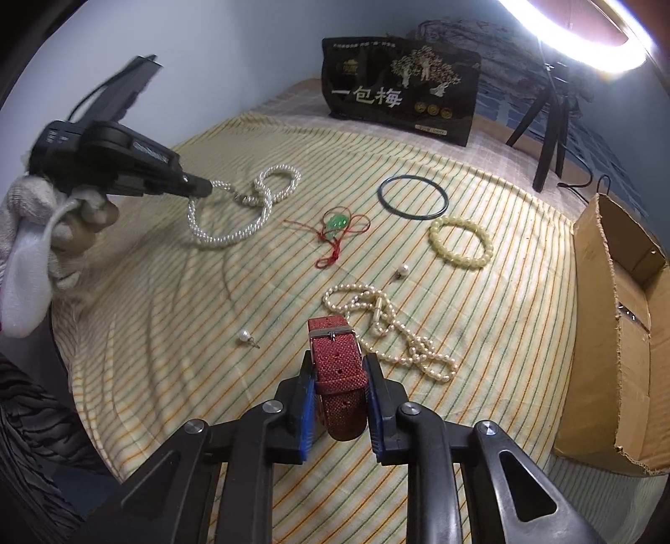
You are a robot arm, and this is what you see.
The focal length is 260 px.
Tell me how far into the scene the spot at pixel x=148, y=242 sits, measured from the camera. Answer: Roughly 23.7 cm.
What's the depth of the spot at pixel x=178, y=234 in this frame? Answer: 23.5 cm, roughly.
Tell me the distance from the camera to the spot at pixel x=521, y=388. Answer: It's 13.5 cm away.
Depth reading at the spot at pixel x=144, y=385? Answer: Close to 15.6 cm.
